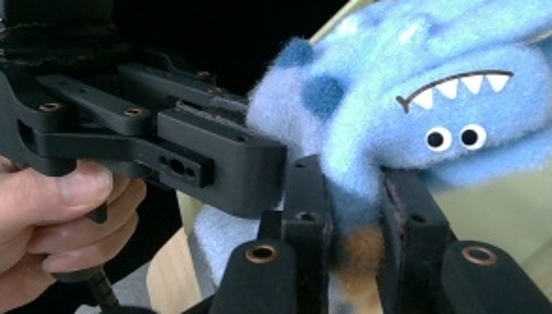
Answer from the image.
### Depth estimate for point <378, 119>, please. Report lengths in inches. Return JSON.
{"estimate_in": 3.3}

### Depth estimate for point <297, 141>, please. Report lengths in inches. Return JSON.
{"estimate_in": 5.0}

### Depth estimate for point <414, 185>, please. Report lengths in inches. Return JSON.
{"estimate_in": 3.1}

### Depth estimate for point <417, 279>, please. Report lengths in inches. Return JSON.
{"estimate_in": 2.6}

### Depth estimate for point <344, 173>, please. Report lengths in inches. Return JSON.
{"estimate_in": 3.3}

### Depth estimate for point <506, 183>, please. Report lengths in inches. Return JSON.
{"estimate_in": 9.2}

